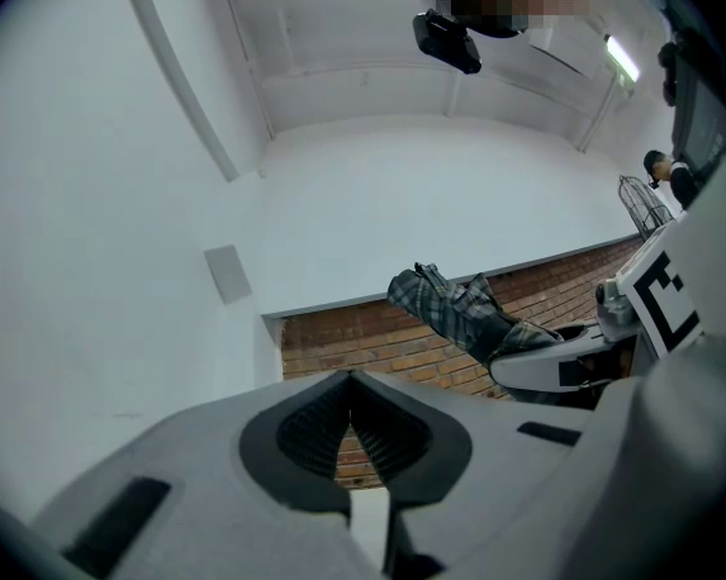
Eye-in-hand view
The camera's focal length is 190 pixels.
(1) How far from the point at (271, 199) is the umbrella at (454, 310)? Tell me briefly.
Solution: Around 1149 millimetres.
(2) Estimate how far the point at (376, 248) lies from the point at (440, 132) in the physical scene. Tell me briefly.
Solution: Straight line: 1384 millimetres.
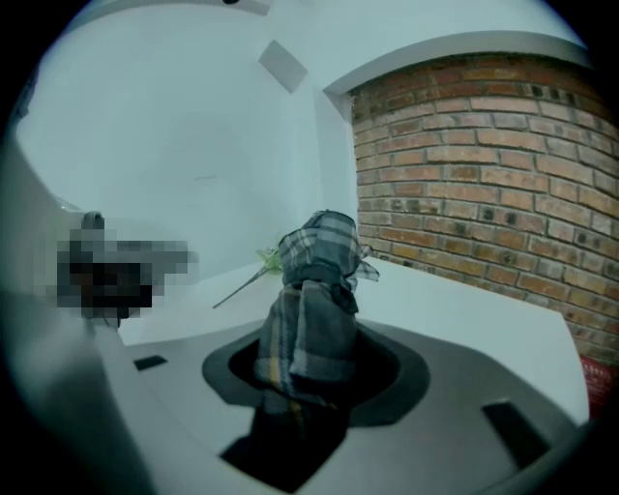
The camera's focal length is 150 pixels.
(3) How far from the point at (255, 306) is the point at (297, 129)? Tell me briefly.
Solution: Around 677 millimetres.
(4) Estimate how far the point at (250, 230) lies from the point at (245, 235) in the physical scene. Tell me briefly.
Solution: Straight line: 26 millimetres.
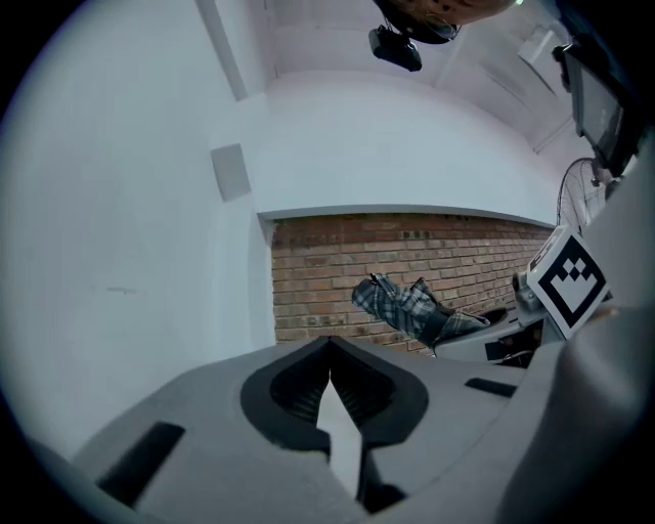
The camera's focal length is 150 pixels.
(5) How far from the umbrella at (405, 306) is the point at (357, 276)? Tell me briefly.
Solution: Around 581 millimetres.
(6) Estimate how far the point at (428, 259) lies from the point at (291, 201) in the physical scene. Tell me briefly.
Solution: Straight line: 775 millimetres.
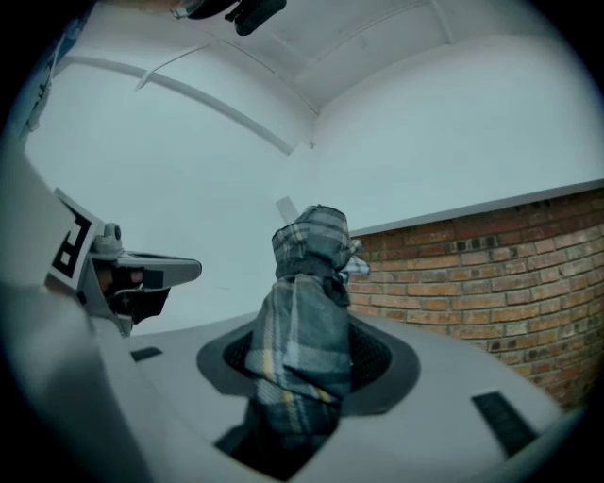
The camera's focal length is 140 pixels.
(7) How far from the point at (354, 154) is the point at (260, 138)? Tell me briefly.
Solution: Around 691 millimetres.
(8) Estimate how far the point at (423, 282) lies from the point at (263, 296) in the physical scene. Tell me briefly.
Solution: Straight line: 807 millimetres.
